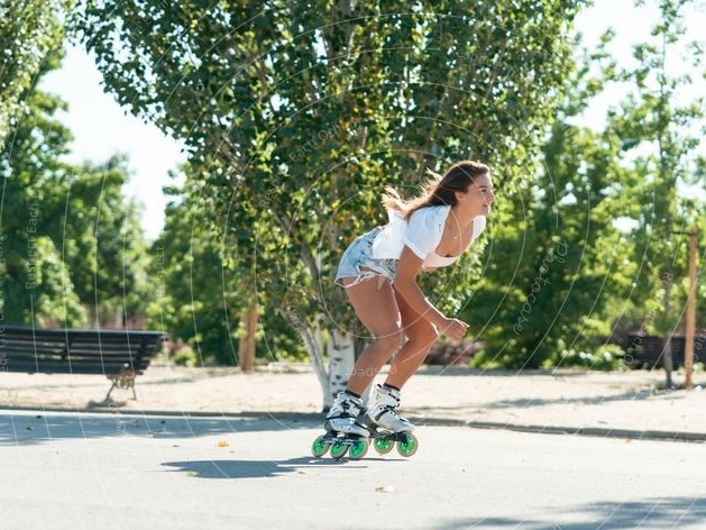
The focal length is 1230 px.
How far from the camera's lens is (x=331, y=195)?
14477 millimetres

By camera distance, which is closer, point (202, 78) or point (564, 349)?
point (202, 78)

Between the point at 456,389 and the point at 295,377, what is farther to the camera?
the point at 295,377

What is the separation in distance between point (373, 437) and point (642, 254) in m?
14.1

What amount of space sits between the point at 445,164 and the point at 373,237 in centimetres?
613

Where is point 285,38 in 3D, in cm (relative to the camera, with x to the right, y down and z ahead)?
(-79, -265, 1454)

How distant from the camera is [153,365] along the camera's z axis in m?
31.8

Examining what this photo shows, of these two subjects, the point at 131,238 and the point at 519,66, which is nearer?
the point at 519,66

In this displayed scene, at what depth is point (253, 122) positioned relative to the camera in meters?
14.1

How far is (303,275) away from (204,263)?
1483 cm

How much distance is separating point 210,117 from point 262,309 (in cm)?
404

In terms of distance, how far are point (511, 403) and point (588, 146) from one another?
42.4ft

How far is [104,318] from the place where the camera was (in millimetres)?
52236

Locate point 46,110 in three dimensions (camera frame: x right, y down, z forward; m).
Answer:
(-7.69, -3.87, 31.27)

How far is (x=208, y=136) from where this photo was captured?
1411cm

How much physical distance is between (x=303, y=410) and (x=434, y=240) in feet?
26.5

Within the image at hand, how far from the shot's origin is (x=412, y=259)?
7955 millimetres

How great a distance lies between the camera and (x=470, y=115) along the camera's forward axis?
14439 millimetres

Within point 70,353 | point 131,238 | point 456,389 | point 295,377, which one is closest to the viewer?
point 70,353

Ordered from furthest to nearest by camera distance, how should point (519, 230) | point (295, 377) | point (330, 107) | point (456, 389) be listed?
point (519, 230), point (295, 377), point (456, 389), point (330, 107)

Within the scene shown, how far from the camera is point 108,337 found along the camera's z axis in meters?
16.3

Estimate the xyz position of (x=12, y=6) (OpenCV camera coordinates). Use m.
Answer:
(-5.16, -3.93, 18.94)

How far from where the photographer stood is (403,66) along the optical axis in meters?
13.9
